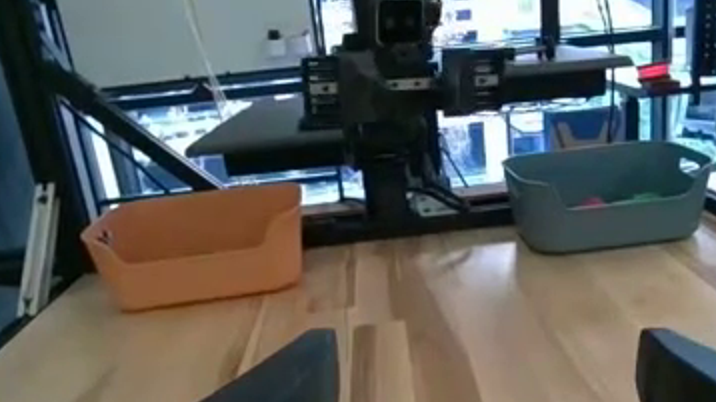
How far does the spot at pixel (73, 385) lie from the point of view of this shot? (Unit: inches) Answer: The depth is 20.4 in.
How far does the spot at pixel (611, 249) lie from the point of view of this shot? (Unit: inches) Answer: The depth is 25.2 in.
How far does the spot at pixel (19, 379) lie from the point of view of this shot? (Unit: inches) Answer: The depth is 21.3 in.
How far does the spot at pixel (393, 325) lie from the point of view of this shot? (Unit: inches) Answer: The depth is 21.3 in.
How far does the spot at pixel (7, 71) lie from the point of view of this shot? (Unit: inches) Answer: The depth is 28.3 in.
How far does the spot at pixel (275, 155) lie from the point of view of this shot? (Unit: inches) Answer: The depth is 45.4 in.
